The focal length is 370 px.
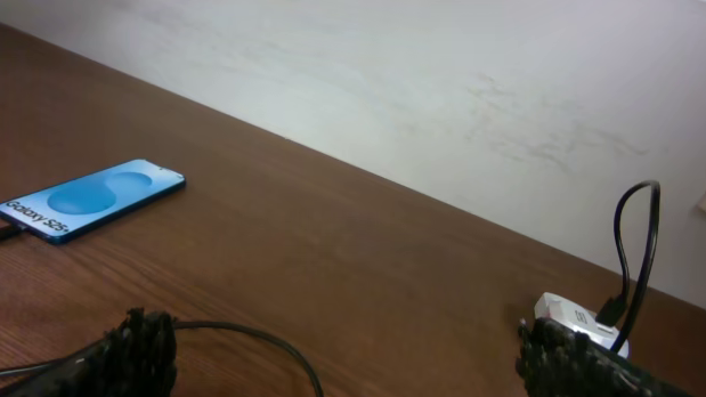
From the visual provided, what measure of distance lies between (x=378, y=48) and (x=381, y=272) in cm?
35.1

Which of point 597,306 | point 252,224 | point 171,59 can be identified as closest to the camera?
point 252,224

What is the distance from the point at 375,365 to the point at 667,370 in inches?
14.16

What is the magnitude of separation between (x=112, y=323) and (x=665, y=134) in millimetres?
676

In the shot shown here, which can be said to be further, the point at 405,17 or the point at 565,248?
the point at 565,248

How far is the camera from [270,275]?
1.178 feet

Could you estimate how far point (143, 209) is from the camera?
1.276 ft

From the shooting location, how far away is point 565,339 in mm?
79

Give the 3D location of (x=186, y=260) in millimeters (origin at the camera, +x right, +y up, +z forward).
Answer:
(-154, -58, 344)

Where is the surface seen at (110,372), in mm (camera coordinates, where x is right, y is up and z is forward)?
(-46, -33, 70)

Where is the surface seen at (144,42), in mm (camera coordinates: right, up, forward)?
(-391, 292, 688)

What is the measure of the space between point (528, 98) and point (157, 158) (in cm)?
52.5

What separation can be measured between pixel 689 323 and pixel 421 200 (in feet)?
1.367

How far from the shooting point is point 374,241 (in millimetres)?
465

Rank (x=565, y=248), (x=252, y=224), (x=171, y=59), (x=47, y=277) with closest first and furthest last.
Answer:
(x=47, y=277)
(x=252, y=224)
(x=565, y=248)
(x=171, y=59)

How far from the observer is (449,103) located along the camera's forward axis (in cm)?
57.1

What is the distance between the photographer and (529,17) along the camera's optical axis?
499 mm

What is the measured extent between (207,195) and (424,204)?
0.333 metres

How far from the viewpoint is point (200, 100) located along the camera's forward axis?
69.9 centimetres

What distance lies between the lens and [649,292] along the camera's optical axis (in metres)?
0.570

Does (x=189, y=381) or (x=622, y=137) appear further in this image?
(x=622, y=137)

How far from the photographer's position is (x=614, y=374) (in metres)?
0.064

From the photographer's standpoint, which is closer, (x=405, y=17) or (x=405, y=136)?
(x=405, y=17)
